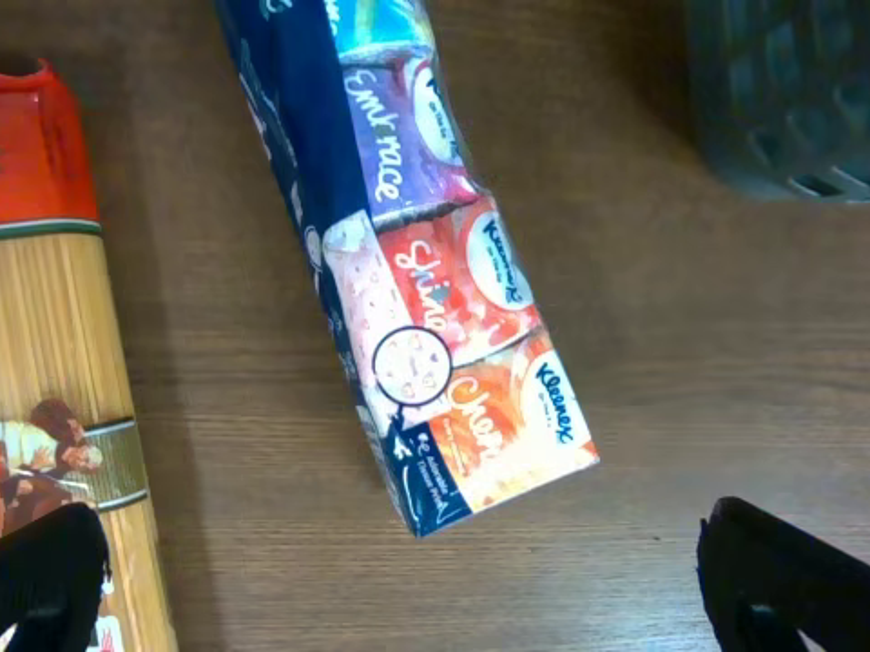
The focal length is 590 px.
From the camera's point of view, which way should the gripper move to reach the orange spaghetti pack at [9, 437], left or right?
(A) left
(B) right
Answer: A
If air were blown at the orange spaghetti pack at [9, 437] from the photo's middle outward, which way would the orange spaghetti pack at [9, 437] be pushed, right or left?
(A) left
(B) right
Answer: A
